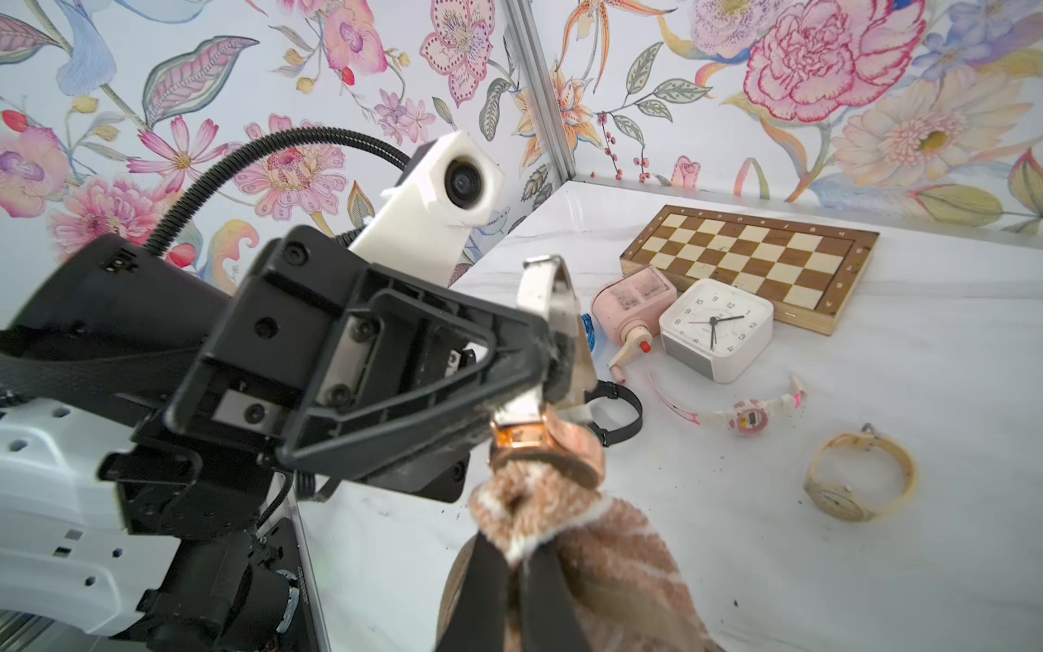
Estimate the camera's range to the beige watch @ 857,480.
0.280 m

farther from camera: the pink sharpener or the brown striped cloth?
the pink sharpener

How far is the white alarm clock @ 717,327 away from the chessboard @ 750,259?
0.108 m

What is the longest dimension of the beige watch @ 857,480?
0.079 m

